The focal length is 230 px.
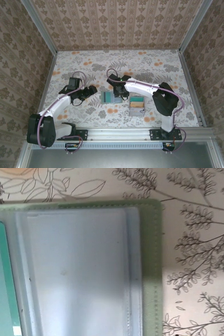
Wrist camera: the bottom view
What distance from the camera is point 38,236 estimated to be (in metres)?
0.13

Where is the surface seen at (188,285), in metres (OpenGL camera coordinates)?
(0.047, -0.020, -0.133)

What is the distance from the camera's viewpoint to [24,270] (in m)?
0.14

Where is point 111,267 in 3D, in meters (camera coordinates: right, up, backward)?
(0.000, -0.009, -0.133)

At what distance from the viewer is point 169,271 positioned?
0.435ft

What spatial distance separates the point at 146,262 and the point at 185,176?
5.3cm

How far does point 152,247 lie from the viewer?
0.13 meters

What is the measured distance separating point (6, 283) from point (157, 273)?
0.296 ft

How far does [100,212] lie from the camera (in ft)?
0.42

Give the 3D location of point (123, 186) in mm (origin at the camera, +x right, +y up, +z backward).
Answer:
(6, 37, -128)

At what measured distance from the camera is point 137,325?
142 millimetres

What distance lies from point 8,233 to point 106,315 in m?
0.07

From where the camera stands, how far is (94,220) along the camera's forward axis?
5.09 inches

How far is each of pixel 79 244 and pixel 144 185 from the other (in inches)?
1.95

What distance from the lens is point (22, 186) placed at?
135mm

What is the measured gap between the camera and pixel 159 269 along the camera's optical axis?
0.13 m

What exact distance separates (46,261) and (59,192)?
41mm

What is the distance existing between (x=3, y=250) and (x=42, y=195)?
3.9 centimetres
